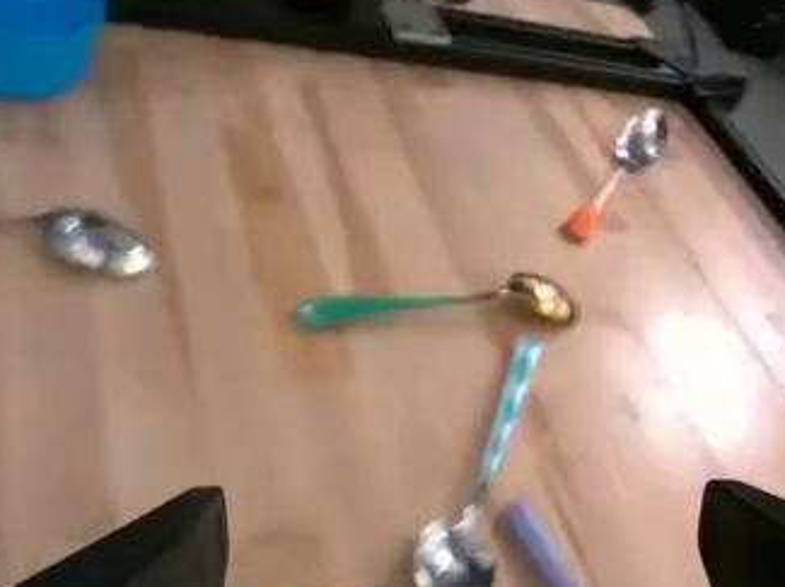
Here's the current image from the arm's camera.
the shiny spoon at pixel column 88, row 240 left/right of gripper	Left
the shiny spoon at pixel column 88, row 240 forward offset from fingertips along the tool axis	0.328 m
